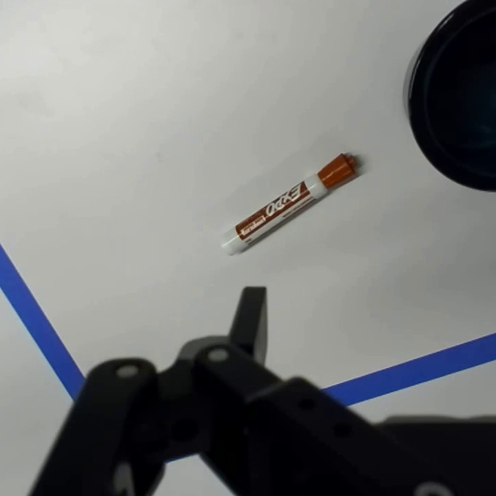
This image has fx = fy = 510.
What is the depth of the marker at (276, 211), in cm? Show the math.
Physical size ≈ 12.6 cm
Edge pixels: (222, 247), (357, 159)
Size in the image = √((357 − 222)² + (247 − 159)²) = 161 px
Depth = focal length × physical size ÷ size in the image = 510 × 12.6 ÷ 161 = 39.9 cm
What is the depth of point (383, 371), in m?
0.424
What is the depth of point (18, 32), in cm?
36.3
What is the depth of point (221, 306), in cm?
42.1
